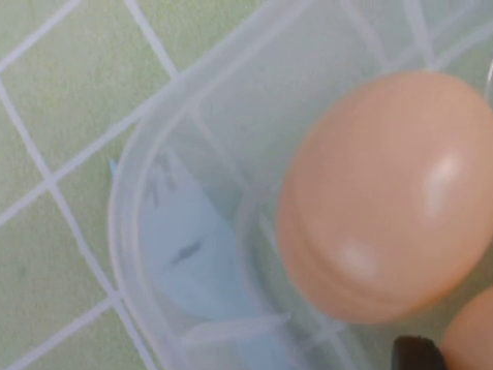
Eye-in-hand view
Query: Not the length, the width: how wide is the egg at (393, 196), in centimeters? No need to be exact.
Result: 5
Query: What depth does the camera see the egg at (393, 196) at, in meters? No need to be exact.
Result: 0.12
